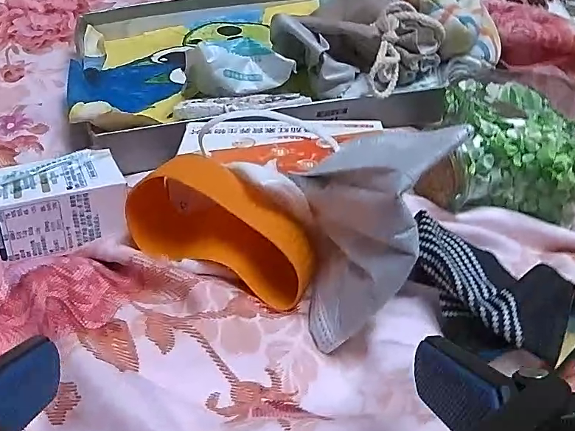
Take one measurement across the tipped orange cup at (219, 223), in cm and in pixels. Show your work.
Actual size ~ 9.2 cm
Edge pixels: (135, 186), (316, 266)
Apparent size = sqrt((316 - 135)**2 + (266 - 186)**2) = 198 px
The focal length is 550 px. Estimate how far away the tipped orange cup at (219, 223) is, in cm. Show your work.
Distance from the camera = focal length * actual size / apparent size = 550 * 9.2 / 198 = 25.6 cm
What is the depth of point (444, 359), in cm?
11.9
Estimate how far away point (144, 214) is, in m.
0.265
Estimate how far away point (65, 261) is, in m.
0.261
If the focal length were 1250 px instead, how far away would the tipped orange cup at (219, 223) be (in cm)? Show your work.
Distance from the camera = focal length * actual size / apparent size = 1250 * 9.2 / 198 = 58.1 cm
